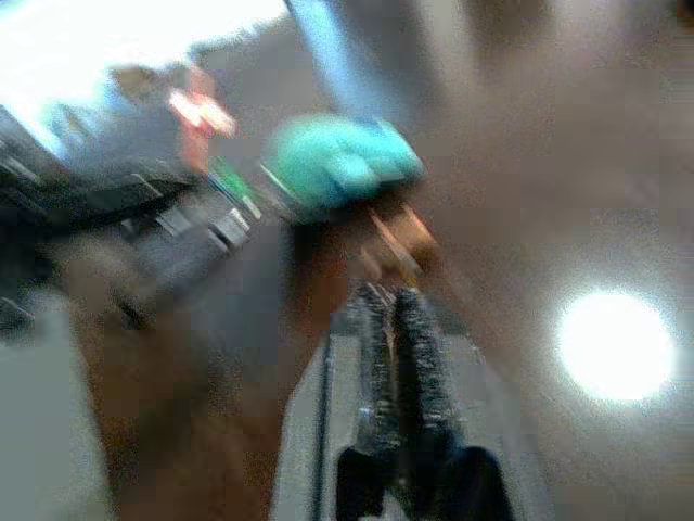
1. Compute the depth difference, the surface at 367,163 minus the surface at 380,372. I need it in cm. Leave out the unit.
17.7
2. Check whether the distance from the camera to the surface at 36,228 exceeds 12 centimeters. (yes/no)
Yes
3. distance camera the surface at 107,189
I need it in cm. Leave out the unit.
17.3
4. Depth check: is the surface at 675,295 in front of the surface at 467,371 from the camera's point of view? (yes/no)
No
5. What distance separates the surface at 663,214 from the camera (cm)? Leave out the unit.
16.3
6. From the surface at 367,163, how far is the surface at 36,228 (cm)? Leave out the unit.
16.4
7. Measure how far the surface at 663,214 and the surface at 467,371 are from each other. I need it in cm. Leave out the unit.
13.7
